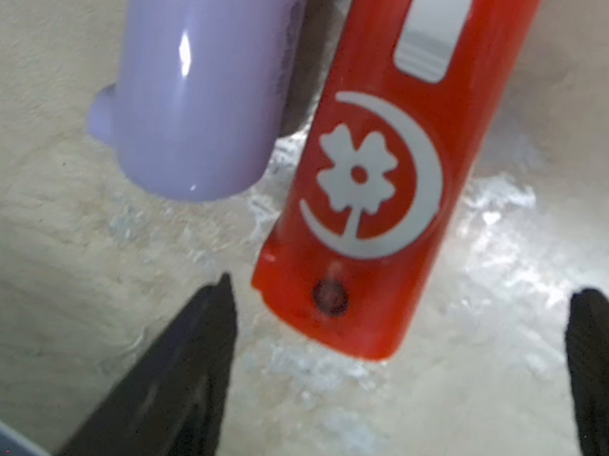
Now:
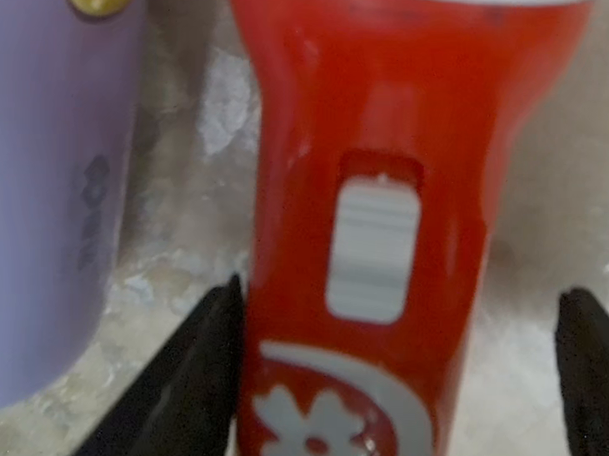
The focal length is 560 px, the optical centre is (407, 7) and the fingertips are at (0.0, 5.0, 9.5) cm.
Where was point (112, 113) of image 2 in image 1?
out of view
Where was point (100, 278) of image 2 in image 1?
[281, 110]
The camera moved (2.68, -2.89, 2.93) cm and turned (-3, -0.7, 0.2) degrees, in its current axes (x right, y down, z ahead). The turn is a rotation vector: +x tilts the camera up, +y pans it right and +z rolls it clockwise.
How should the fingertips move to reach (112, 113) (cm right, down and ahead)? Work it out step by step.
Match in image 1: out of view, so can't triangulate
Estimated depth ≈ 8.8 cm
Right of the camera = (x - centre x) × depth / focal length = (112 - 407) × 8.8 / 560 = -4.6 cm
Down from the camera = (y - centre y) × depth / focal length = (113 - 7) × 8.8 / 560 = 1.7 cm
Offset = (right, down, depth) - fingertips = (-4.6, 1.7, 8.8) - (0.0, 5.0, 9.5) = (-4.6, -3.3, -0.7) cm
Between the fingers? no
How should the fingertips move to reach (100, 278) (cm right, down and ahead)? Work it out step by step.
Match in image 1: (281, 110)
Lens distortion: small
Corrected for the turn = (281, 110) rotated by (3, 0.7, -0.2) degrees = (289, 80)
Shift in y = 80 - 278 = -198 px
Pixels from centre = 80 - 7 = 73 px
Depth = (focal length × move down - pixels from centre × move ahead) / shift = (560 × (-2.89) - 73 × 2.93) / (-198) = (-1618.4 - 213.89) / (-198) = -1832.29 / (-198) = 9.3 cm
Right of the camera ≈ -5.1 cm
Down from the camera ≈ 4.2 cm
Offset = (right, down, depth) - fingertips = (-5.1, 4.2, 9.3) - (0.0, 5.0, 9.5) = (-5.1, -0.8, -0.2) cm
Between the fingers? no
